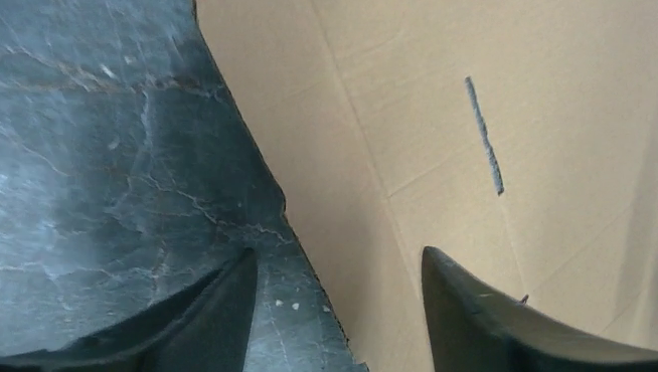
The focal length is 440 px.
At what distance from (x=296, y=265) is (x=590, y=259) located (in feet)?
0.627

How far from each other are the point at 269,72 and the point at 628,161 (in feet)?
0.775

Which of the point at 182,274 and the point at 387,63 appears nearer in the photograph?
the point at 182,274

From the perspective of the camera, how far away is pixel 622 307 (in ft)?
0.898

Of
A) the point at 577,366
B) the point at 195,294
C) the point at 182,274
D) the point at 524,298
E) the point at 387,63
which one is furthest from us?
the point at 524,298

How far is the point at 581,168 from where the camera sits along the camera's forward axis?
9.56 inches

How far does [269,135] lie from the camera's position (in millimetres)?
158

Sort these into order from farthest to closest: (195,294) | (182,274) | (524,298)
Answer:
1. (524,298)
2. (182,274)
3. (195,294)

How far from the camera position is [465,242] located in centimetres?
20.5

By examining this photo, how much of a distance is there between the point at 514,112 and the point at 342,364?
14.6 cm

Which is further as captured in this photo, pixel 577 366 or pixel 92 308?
pixel 92 308

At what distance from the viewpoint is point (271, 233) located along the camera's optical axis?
16.0 centimetres

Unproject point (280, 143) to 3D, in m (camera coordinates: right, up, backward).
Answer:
(-0.018, 0.015, -0.160)

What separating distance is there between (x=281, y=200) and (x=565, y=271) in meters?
0.180

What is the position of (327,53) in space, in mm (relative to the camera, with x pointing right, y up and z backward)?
(0, 50, -166)

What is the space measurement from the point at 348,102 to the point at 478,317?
10.6cm

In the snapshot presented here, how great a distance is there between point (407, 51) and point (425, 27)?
14 millimetres

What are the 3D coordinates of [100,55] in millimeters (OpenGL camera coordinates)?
(-68, 39, -133)

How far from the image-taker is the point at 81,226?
13.3 centimetres

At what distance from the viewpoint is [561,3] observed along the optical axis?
226mm

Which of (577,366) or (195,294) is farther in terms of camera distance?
(195,294)

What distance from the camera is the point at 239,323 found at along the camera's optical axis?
116mm

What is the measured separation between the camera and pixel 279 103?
15.9 centimetres
